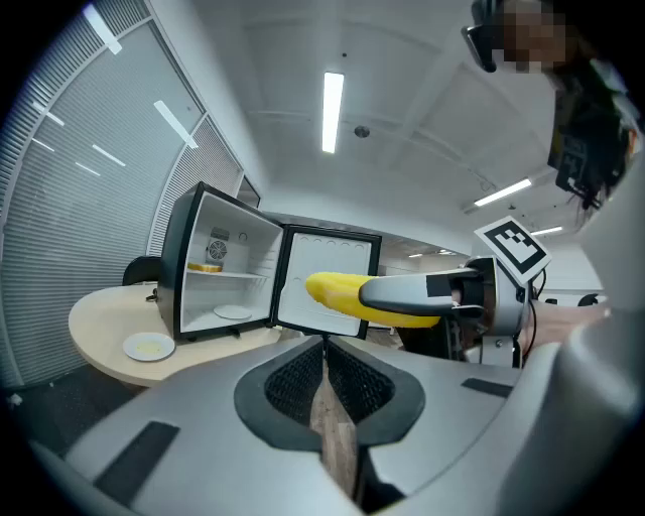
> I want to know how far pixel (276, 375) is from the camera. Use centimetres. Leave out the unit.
6
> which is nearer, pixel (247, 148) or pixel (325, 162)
pixel (247, 148)
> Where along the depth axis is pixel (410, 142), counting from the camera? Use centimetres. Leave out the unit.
183
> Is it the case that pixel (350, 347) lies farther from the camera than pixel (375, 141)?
Nope.
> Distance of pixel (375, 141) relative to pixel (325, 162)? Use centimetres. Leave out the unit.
109
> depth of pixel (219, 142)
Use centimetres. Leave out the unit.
134
